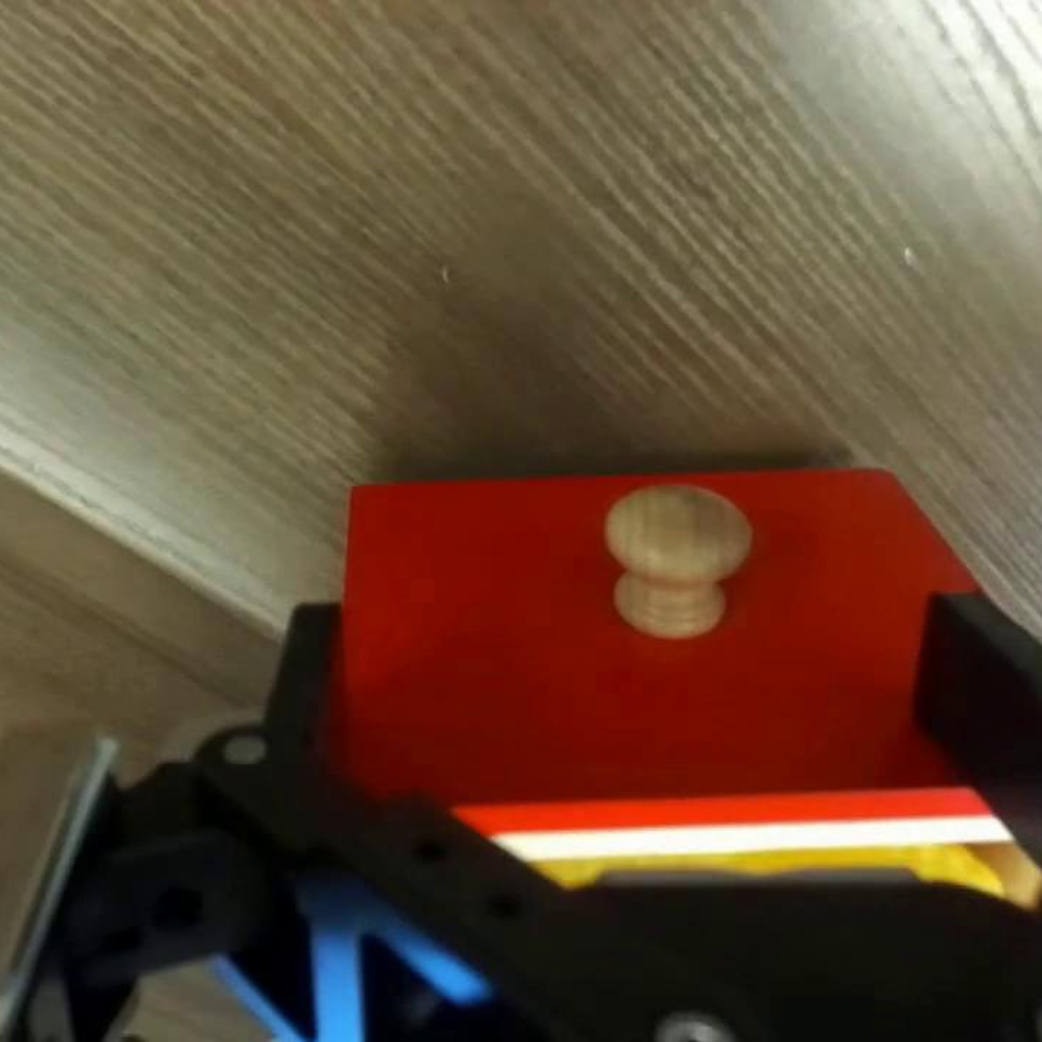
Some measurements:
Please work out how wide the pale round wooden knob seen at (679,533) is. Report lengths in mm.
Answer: 20
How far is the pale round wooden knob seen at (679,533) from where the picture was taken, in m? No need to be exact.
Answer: 0.18
